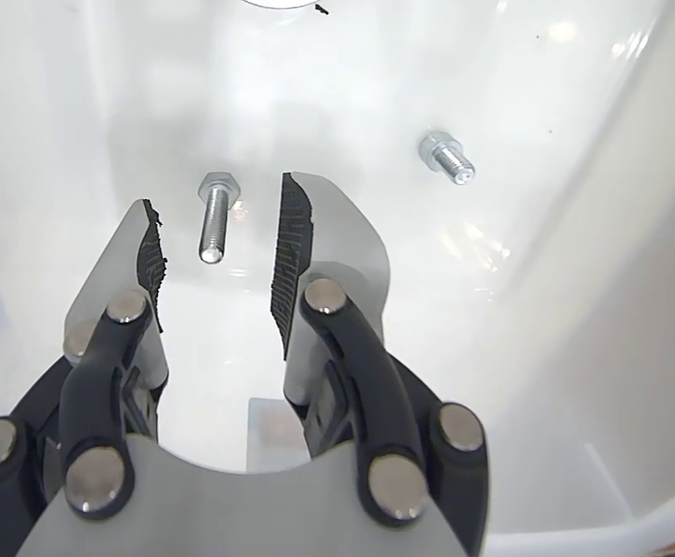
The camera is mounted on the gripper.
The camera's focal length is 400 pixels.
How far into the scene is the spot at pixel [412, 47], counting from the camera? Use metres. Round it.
0.12 metres

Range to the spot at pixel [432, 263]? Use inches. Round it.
7 inches

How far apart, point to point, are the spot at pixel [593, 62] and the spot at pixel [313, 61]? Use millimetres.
91 millimetres

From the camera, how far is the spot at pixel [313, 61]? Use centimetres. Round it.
11 centimetres

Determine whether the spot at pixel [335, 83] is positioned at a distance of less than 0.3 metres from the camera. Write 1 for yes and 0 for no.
1

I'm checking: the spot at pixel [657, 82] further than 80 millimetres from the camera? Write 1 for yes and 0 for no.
1

